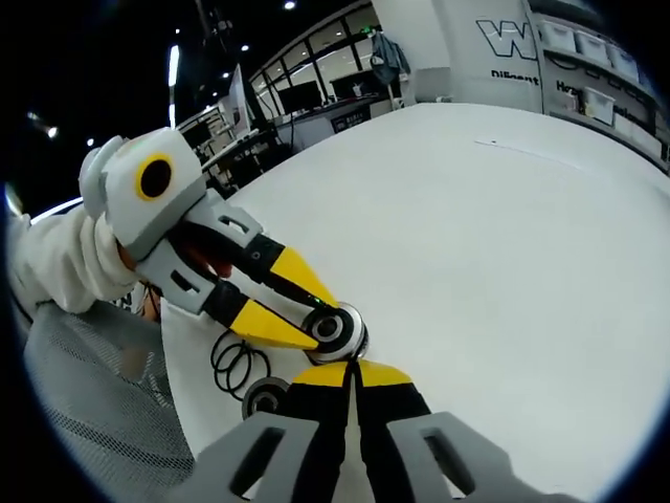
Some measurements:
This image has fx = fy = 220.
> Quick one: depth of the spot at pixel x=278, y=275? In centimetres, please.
12.6
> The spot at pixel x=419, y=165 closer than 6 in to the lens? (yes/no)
no
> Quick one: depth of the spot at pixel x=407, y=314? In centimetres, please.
13.6
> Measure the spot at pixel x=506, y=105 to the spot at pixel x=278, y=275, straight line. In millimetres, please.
1304
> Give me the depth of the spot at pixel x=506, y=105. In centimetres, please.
70.5
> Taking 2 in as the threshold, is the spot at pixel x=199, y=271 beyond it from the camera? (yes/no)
yes
